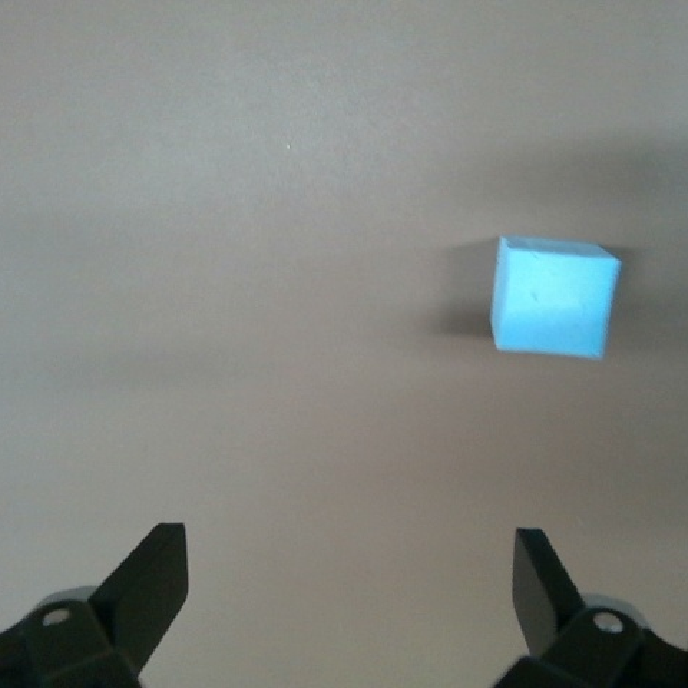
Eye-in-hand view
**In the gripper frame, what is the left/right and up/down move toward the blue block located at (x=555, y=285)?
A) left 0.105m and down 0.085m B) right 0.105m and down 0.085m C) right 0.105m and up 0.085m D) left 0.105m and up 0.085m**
C

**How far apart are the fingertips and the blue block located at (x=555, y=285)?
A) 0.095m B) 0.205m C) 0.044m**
B

